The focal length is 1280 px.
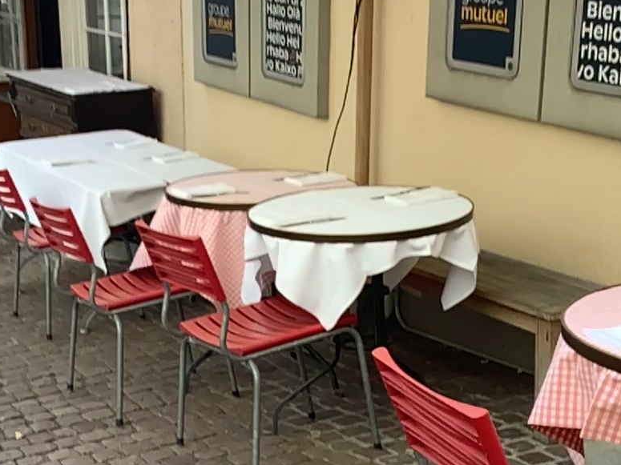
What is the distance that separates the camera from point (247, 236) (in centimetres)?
394

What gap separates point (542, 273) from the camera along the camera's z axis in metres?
4.63

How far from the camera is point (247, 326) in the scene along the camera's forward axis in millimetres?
3880

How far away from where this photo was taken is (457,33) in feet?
16.0

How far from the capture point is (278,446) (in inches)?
158

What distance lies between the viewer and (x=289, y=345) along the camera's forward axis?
3.85 meters
